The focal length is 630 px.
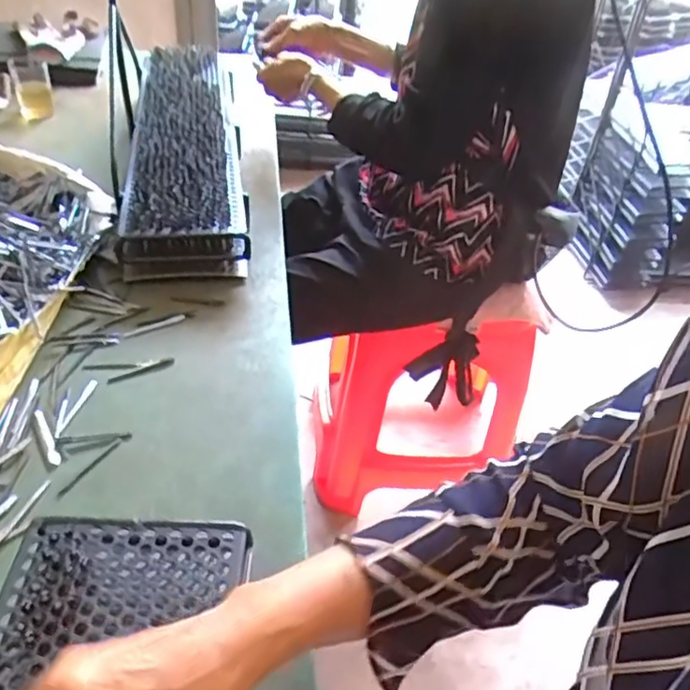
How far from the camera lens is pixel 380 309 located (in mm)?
943

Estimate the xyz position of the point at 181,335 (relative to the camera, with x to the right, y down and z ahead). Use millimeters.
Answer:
(-179, -11, 690)

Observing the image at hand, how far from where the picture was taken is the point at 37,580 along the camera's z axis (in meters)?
0.395

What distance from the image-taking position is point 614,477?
0.311 m

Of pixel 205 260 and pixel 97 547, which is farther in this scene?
pixel 205 260

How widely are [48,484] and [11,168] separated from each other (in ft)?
1.807

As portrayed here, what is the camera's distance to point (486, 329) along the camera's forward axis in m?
1.007

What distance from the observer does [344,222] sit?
3.287 feet

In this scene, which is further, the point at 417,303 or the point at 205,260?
the point at 417,303

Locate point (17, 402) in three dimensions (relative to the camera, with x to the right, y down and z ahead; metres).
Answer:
(-0.313, 0.055, 0.601)

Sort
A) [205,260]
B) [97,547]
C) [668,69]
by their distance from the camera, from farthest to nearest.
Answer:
[668,69], [205,260], [97,547]

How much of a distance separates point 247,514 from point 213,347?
0.733 feet

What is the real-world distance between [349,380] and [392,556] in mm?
727

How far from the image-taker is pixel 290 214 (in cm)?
107.7

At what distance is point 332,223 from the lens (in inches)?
40.65

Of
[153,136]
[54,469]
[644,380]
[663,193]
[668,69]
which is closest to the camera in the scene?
[644,380]

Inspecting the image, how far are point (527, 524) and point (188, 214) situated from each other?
1.800 ft

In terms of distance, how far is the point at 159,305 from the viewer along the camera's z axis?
2.371 ft

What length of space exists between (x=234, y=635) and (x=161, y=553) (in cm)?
15.0

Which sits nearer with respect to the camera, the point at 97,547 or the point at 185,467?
the point at 97,547

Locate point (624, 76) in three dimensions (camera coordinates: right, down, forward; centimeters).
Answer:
(91.2, -87.9, 205.9)

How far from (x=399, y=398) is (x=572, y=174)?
3.876 feet

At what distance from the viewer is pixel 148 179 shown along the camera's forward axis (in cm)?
79.1
